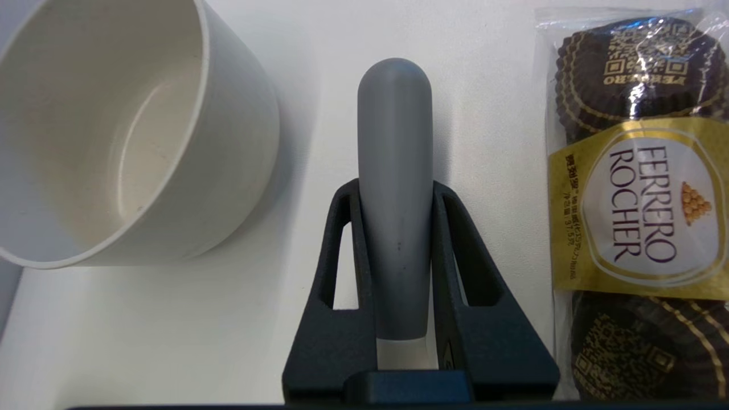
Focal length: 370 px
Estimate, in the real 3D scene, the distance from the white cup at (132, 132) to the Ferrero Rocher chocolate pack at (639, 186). about 22 cm
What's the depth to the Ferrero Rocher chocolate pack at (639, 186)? about 9 cm
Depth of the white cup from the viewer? about 19 cm
